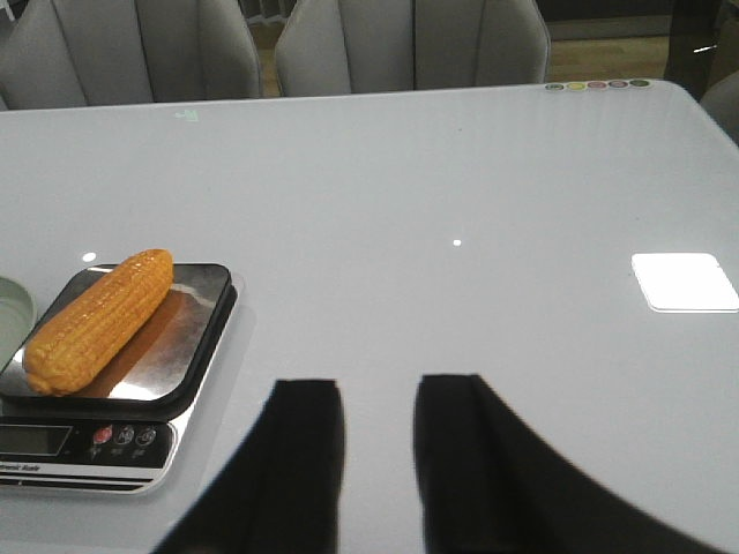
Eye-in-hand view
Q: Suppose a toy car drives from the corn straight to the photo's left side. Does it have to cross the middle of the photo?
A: No
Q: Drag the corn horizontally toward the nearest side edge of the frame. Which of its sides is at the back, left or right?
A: Right
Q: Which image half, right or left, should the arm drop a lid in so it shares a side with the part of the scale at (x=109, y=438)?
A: Left
